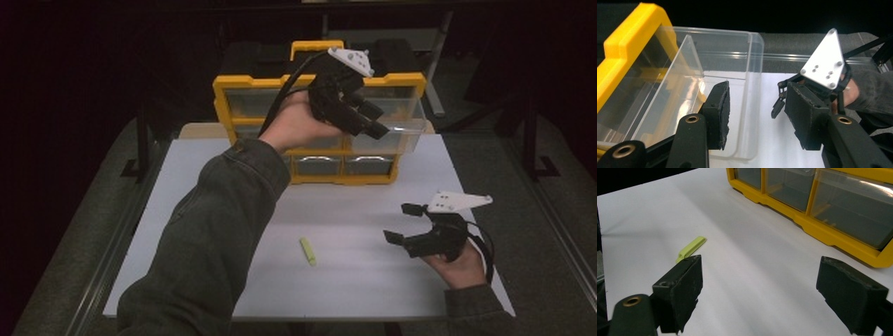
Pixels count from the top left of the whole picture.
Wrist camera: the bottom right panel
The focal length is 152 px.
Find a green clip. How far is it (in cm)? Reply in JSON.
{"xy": [690, 249], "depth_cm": 25.7}
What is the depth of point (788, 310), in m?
0.18
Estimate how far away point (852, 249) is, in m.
0.22
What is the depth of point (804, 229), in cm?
27.3
